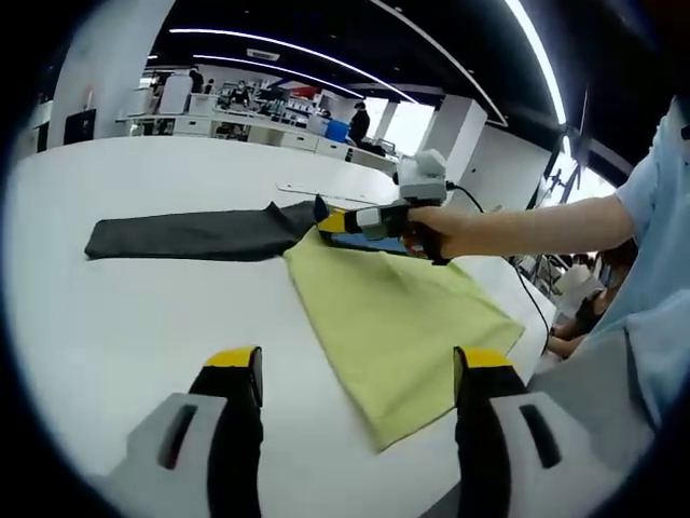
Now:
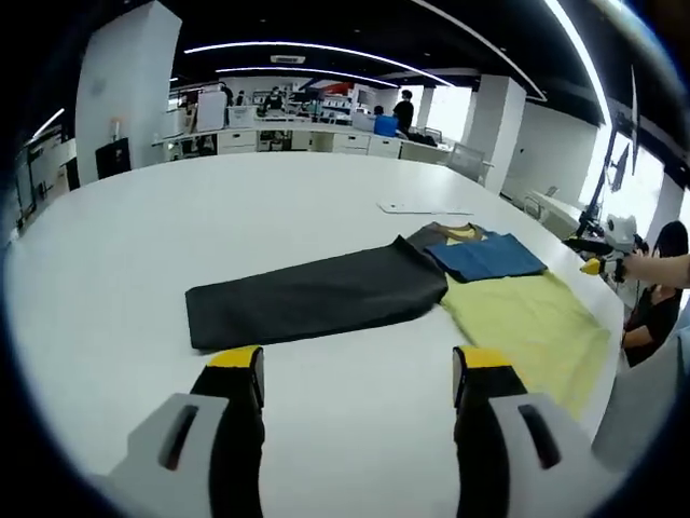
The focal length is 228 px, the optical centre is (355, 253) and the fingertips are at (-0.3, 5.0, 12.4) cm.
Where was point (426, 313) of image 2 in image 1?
[266, 259]
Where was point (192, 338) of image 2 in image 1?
[88, 249]
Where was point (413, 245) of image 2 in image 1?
[282, 211]
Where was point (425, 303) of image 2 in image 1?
[267, 252]
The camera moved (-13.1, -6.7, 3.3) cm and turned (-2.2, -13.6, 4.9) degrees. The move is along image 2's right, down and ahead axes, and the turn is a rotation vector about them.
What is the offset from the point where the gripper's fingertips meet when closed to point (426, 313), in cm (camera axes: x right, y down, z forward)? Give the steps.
Match in image 1: (266, 259)
Lens distortion: too large to triangulate
Estimated depth ≈ 25.6 cm
Right of the camera ≈ 8.4 cm
Down from the camera ≈ 7.2 cm
Offset = (right, down, depth) - fingertips = (8.4, 7.2, 25.6) - (-0.3, 5.0, 12.4) = (8.7, 2.2, 13.2) cm
Is that point where the fingertips would close? no
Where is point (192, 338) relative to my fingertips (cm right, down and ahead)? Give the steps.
Match in image 1: (88, 249)
Lens distortion: too large to triangulate
Estimated depth ≈ 16.6 cm
Right of the camera ≈ -15.7 cm
Down from the camera ≈ 8.2 cm
Offset = (right, down, depth) - fingertips = (-15.7, 8.2, 16.6) - (-0.3, 5.0, 12.4) = (-15.4, 3.2, 4.2) cm
Is that point where the fingertips would close? no
